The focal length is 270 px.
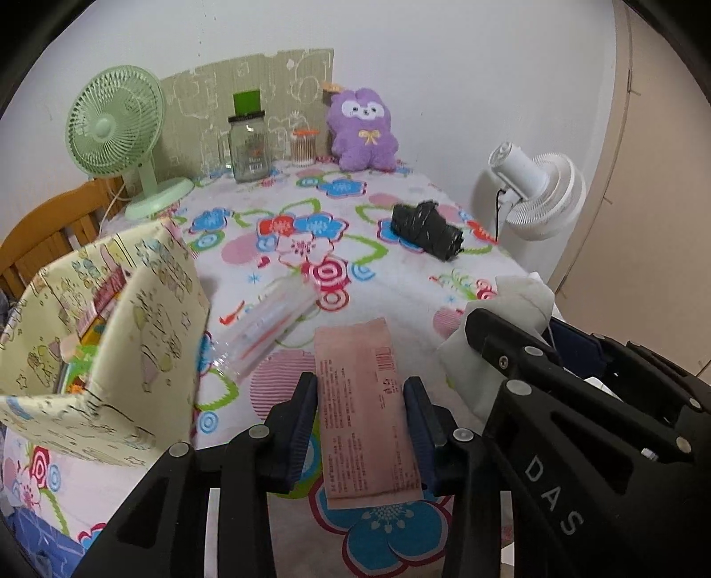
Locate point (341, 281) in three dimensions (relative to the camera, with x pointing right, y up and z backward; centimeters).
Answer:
(-1.7, 2.8, -26.2)

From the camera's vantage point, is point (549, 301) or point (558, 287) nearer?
point (549, 301)

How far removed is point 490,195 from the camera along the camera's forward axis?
0.776 metres

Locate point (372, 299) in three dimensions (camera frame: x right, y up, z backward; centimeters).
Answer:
(1.2, 1.0, -24.6)

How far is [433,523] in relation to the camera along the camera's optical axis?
0.392 ft

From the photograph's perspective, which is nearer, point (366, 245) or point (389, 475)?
point (389, 475)

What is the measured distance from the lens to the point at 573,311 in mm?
1001

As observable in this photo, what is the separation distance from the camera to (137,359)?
0.342 feet

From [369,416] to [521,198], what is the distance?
2.481 feet

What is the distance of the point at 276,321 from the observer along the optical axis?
0.198 m

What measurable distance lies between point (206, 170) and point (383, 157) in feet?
1.405

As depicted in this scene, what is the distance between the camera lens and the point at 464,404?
0.578 ft

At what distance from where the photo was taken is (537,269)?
109.1 centimetres

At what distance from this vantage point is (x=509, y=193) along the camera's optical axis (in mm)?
603

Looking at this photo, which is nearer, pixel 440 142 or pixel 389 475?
pixel 389 475

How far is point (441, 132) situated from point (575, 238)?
32.20 inches

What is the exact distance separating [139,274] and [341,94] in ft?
1.880

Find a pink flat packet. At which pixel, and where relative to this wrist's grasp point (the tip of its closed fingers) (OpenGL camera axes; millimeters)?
(362, 400), offset (2, -4, 16)
